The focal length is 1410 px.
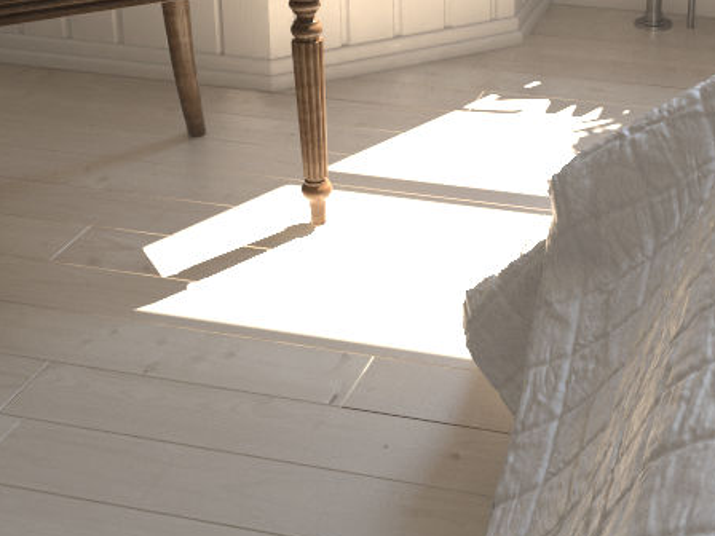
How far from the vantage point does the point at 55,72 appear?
8.85ft

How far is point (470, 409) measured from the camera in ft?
5.48

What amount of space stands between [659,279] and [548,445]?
0.17 m

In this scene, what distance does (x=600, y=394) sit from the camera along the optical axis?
115 cm

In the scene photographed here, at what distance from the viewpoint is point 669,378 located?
0.86m

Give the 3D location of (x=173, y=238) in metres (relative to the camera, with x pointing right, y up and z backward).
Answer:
(-0.26, 0.05, -2.08)

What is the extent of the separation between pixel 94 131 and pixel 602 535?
180cm

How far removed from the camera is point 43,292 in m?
1.95

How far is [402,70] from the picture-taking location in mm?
2653

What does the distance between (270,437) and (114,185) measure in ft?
2.41

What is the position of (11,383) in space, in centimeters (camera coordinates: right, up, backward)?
(-40, -13, -176)

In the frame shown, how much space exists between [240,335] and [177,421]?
0.19m

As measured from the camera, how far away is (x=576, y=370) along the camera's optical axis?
4.01 feet

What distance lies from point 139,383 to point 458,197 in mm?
625

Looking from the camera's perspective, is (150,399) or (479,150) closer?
(150,399)

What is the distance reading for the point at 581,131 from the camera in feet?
7.77

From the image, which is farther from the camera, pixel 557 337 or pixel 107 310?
pixel 107 310

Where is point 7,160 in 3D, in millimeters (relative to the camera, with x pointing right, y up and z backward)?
(-558, 177, -2342)

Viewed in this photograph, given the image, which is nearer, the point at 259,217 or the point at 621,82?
the point at 259,217

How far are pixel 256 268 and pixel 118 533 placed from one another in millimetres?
548

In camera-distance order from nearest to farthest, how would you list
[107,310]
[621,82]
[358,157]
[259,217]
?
[107,310], [259,217], [358,157], [621,82]

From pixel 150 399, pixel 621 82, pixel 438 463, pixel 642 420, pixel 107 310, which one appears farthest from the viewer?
pixel 621 82

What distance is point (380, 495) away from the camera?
1.54 m
